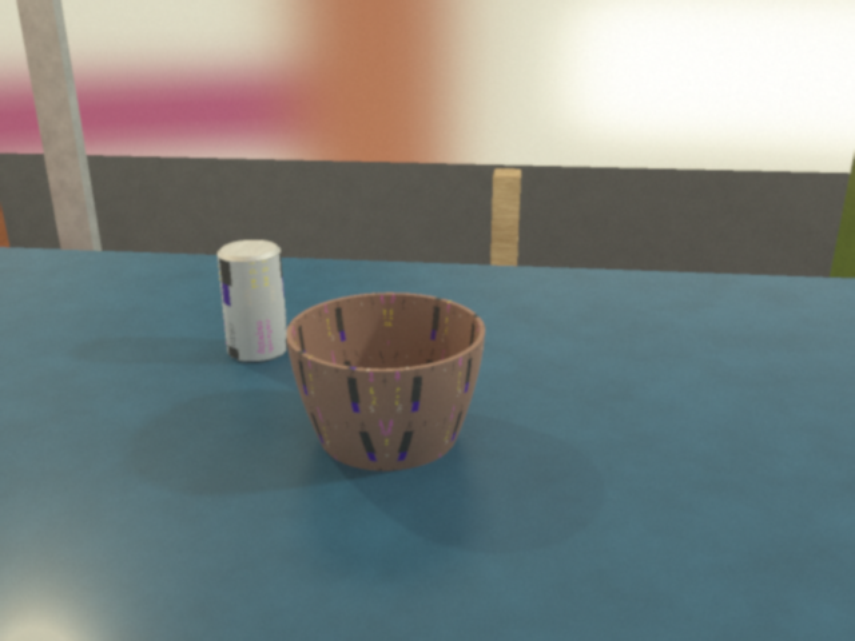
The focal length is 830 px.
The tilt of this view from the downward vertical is 67°.
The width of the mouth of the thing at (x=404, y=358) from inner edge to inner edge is 0.16 metres.
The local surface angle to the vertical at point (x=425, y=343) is 12°.
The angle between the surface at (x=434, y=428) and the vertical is 15°.
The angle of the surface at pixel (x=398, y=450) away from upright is 17°.
